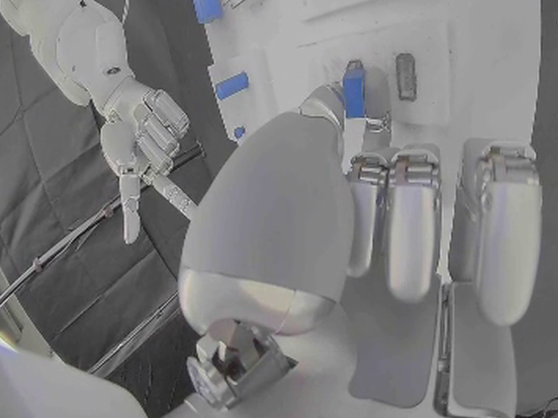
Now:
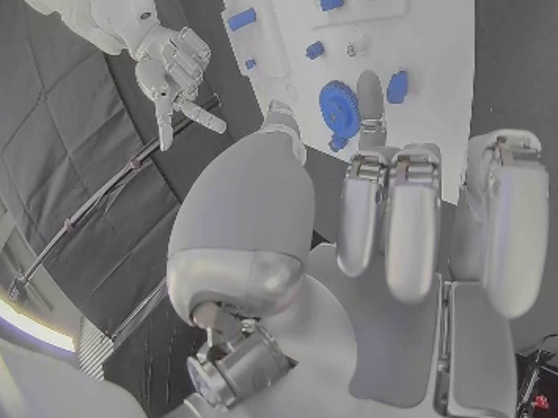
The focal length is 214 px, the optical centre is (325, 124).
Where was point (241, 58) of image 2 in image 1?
[229, 124]
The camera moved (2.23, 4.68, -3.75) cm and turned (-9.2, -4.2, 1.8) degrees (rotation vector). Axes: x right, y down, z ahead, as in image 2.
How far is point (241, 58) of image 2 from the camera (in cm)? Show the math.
In image 1: (229, 124)
Lens distortion: too large to triangulate
Depth by eye ≈ 35.9 cm
